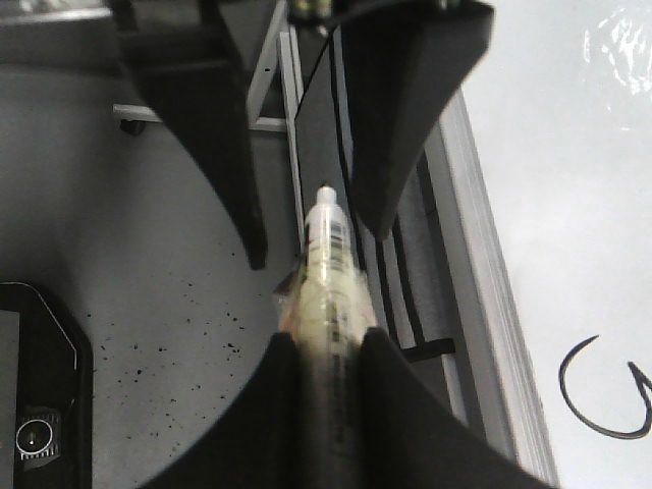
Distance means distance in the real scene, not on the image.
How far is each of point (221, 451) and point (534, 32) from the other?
0.32m

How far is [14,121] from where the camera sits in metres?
1.07

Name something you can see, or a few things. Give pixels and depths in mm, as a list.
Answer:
- marker (328, 255): 131 mm
- numeral (578, 414): 260 mm

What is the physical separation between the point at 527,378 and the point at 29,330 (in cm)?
80.9

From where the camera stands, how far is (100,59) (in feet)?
3.68

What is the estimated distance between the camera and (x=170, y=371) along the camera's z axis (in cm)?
98.9

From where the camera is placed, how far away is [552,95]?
300 mm

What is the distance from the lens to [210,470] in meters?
0.07

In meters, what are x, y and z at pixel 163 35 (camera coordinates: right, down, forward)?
(-0.034, -0.040, 0.102)

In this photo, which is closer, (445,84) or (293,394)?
(293,394)

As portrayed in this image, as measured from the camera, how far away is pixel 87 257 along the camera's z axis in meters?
1.02

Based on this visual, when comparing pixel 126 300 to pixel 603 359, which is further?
pixel 126 300

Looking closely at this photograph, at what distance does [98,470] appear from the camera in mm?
896

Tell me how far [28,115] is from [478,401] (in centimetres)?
111.1

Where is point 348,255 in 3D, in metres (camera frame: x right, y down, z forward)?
(0.005, 0.006, 0.137)

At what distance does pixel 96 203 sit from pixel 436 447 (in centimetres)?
111.9

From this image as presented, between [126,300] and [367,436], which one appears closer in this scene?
[367,436]

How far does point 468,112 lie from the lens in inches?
13.12
